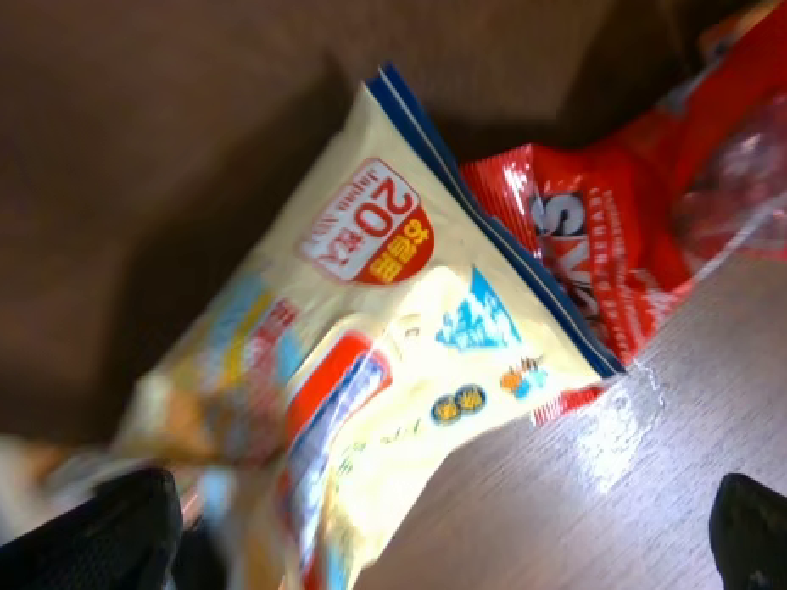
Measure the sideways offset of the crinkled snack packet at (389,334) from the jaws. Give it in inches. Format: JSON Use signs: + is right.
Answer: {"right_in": -0.6}
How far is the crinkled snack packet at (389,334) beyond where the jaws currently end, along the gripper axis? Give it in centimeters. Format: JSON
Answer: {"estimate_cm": 6.7}
